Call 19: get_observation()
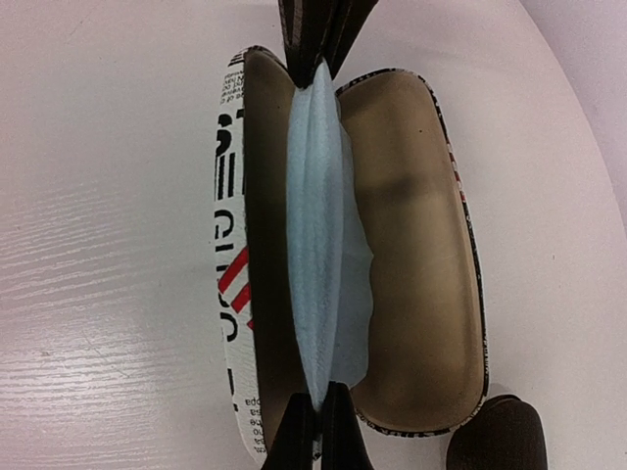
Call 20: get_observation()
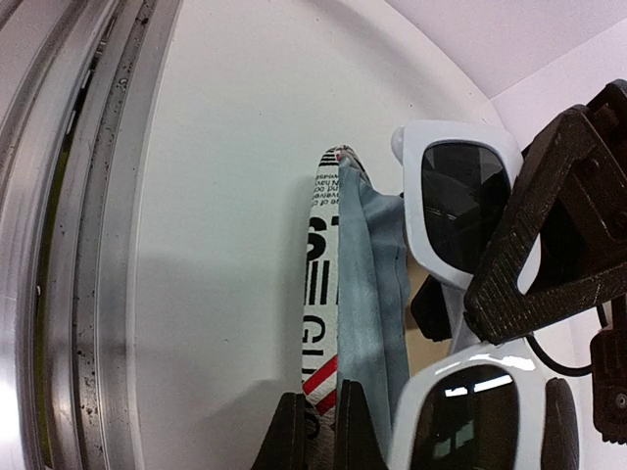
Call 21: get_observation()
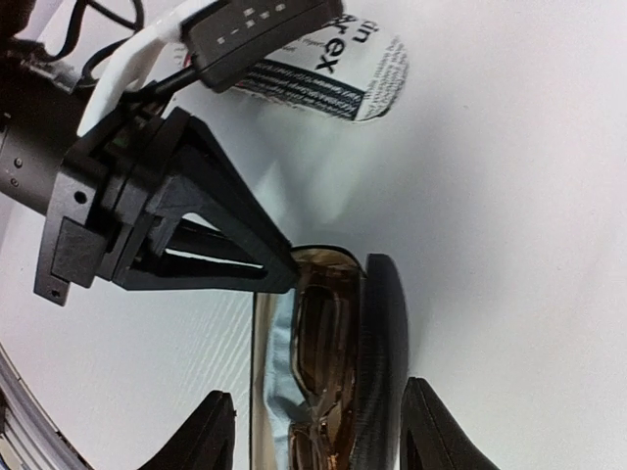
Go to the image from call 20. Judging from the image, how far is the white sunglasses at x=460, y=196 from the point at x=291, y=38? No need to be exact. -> Approximately 18 cm
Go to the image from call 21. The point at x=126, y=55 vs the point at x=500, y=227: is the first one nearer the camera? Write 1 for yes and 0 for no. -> 1
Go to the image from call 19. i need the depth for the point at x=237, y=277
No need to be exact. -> Approximately 9 cm
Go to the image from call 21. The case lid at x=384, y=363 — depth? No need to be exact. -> Approximately 16 cm
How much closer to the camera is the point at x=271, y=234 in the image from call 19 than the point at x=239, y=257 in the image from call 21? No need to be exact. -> 6 cm
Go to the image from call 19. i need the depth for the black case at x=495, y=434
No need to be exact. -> Approximately 13 cm
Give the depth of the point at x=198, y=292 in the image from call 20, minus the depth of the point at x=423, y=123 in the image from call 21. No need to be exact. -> -7 cm
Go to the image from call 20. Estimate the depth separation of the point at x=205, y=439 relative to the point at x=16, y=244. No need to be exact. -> Approximately 2 cm
